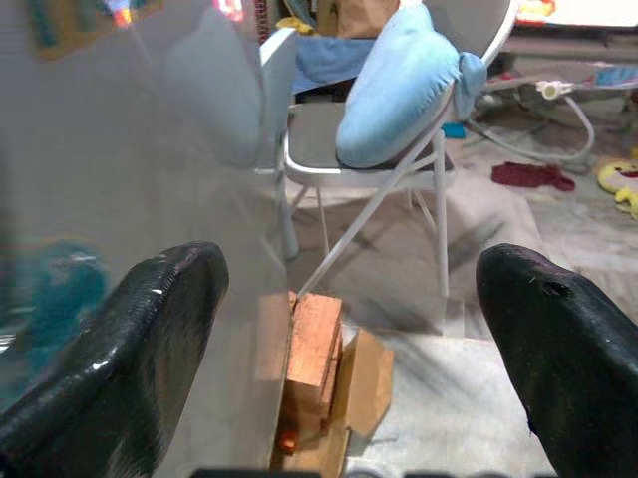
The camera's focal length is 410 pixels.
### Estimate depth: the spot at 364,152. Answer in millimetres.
786 millimetres

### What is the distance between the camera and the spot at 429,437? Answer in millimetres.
832 millimetres

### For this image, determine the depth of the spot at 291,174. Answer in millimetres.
869 millimetres

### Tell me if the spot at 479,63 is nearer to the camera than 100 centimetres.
yes

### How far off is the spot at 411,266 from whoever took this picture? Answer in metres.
1.204 metres

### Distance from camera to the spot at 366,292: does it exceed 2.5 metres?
no

